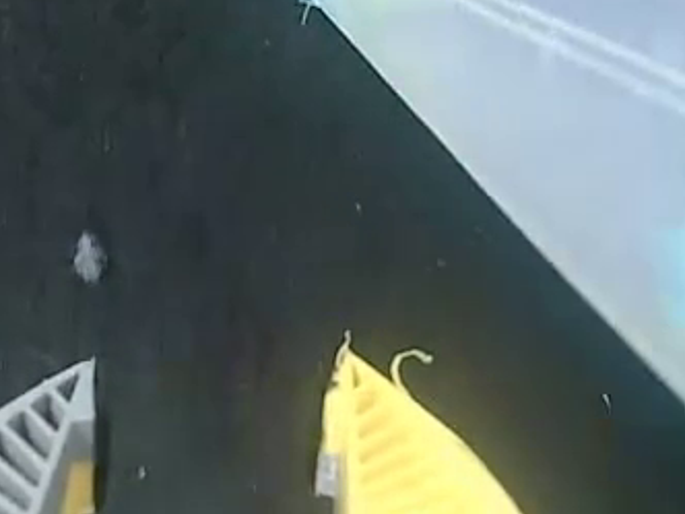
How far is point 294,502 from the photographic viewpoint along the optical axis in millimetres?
262

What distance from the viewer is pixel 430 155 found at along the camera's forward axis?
0.264 m

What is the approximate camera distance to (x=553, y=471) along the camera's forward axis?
0.263 m

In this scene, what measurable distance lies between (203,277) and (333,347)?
41 millimetres

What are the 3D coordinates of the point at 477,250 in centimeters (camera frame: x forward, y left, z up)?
(26.3, -3.6, 0.2)

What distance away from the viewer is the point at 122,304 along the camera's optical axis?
0.258 meters

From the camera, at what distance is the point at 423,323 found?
0.261 m

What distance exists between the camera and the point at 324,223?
0.260 metres

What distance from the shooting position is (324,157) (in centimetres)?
26.0

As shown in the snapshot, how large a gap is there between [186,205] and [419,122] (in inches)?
2.69

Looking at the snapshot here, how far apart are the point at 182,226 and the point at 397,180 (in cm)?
6.0

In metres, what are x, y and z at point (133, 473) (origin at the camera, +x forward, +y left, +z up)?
(0.259, 0.059, -0.061)

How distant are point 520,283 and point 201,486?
104 mm

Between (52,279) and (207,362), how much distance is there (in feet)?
0.164

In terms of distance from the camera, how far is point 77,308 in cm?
25.8

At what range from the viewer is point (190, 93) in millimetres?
258

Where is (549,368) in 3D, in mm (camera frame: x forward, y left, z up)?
(263, -55, -30)

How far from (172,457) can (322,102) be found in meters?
0.107
